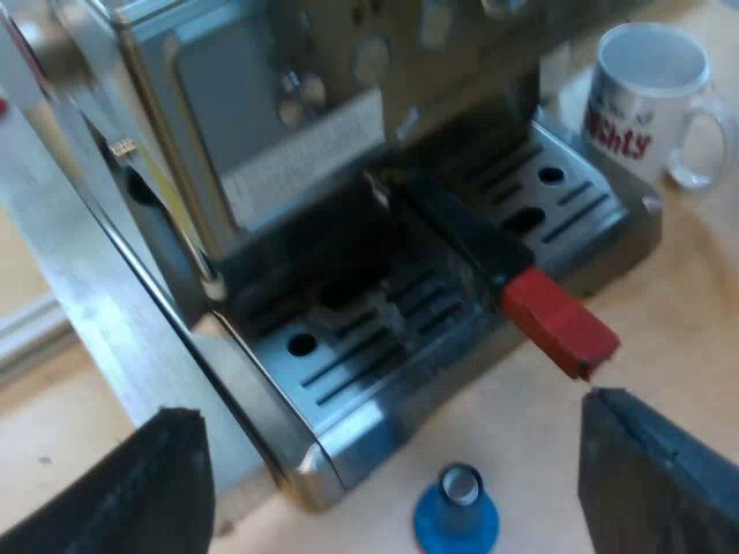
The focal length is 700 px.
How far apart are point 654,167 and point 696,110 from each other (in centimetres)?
5.7

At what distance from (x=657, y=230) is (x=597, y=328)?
0.261 metres

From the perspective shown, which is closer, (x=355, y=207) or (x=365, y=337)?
(x=365, y=337)

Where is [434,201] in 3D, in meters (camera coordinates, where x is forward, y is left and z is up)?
(0.310, -0.025, 0.041)

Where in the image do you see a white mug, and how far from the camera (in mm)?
[647,94], 498 mm

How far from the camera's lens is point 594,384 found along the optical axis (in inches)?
18.68

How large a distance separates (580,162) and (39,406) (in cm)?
41.7

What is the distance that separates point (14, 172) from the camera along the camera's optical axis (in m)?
0.542

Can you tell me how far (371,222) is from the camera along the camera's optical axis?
490 millimetres

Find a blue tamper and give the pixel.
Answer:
[456, 519]

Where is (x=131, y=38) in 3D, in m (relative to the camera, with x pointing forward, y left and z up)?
(0.190, 0.067, 0.069)

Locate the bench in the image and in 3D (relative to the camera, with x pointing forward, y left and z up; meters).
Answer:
[680,324], at (0.498, -0.213, -0.022)

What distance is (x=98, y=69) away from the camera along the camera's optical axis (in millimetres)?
234

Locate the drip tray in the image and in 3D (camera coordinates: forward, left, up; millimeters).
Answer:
(335, 369), at (425, 26, -46)

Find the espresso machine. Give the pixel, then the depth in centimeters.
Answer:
(289, 127), 24.2 centimeters

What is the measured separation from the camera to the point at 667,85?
1.819 feet

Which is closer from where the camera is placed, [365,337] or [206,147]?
[206,147]

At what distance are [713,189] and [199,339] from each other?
417 mm

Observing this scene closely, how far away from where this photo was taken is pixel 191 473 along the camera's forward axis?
10.7 cm

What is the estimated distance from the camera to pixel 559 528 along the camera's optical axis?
422mm

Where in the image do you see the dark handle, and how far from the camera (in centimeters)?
(456, 231), 30.0 centimeters

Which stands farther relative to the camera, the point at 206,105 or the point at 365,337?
the point at 365,337

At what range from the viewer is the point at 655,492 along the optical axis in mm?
93
